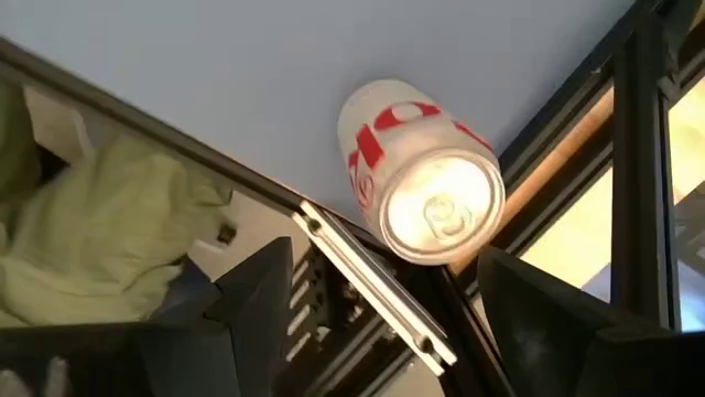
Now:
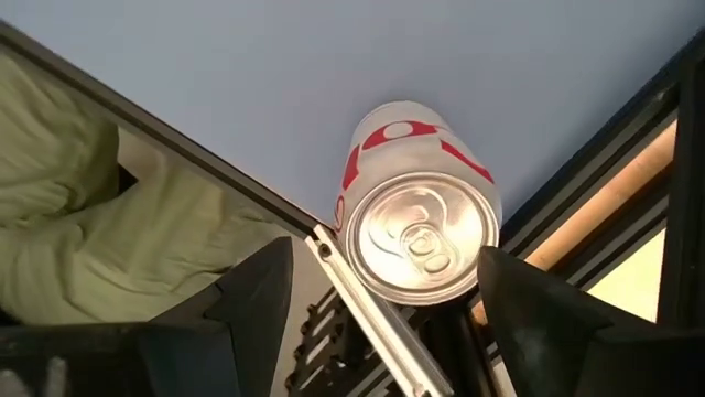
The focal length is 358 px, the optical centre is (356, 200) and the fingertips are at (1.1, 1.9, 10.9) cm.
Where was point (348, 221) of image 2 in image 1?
[381, 197]
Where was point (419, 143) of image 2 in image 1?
[434, 125]
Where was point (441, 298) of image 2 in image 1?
[452, 257]
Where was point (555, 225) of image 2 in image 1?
[519, 183]
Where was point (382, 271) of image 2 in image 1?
[407, 238]
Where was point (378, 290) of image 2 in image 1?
[403, 255]
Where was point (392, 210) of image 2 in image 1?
[417, 185]
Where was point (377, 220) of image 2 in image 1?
[403, 194]
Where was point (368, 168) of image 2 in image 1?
[393, 149]
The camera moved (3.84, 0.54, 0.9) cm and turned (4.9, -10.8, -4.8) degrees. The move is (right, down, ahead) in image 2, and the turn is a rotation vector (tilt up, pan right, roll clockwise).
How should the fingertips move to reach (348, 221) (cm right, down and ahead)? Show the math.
In image 1: (381, 197)
Lens distortion: small
Corrected for the turn = (381, 197) rotated by (-4.9, 10.8, 4.8) degrees = (450, 233)
Parallax in x = 450 - 348 = 102 px
Pixels from centre = 450 - 356 = 94 px
Depth = (focal length · move right - pixels from centre · move ahead) / parallax = (358 · 3.84 - 94 · 0.9) / 102 = (1374.72 - 84.6) / 102 = 1290.12 / 102 = 12.6 cm
Right of the camera = (x - centre x) · depth / focal length = (348 - 356) · 12.6 / 358 = -0.3 cm
Down from the camera = (y - centre y) · depth / focal length = (221 - 200) · 12.6 / 358 = 0.7 cm
From the fingertips = (right, down, depth) - fingertips = (-0.3, 0.7, 12.6) - (1.1, 1.9, 10.9) = (-1.4, -1.2, 1.7) cm
Between the fingers? no
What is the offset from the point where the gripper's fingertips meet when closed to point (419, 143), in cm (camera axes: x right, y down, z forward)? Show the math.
In image 1: (434, 125)
Lens distortion: small
Corrected for the turn = (434, 125) rotated by (-4.9, 10.8, 4.8) degrees = (512, 163)
Parallax in x = 512 - 419 = 93 px
Pixels from centre = 512 - 356 = 156 px
Depth = (focal length · move right - pixels from centre · move ahead) / parallax = (358 · 3.84 - 156 · 0.9) / 93 = (1374.72 - 140.4) / 93 = 1234.32 / 93 = 13.3 cm
Right of the camera = (x - centre x) · depth / focal length = (419 - 356) · 13.3 / 358 = 2.3 cm
Down from the camera = (y - centre y) · depth / focal length = (143 - 200) · 13.3 / 358 = -2.1 cm
From the fingertips = (right, down, depth) - fingertips = (2.3, -2.1, 13.3) - (1.1, 1.9, 10.9) = (1.2, -4.0, 2.4) cm
Between the fingers? no
